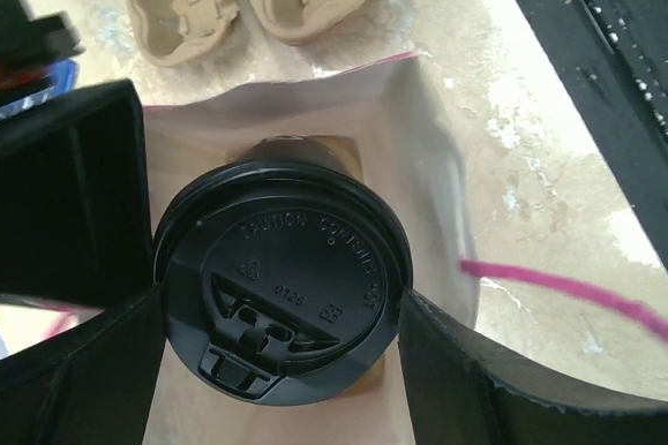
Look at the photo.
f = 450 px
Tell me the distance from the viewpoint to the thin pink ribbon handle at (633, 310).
34.2 cm.

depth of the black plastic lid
14.1 cm.

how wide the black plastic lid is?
8.1 cm.

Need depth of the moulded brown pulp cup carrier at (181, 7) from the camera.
44.8 cm.

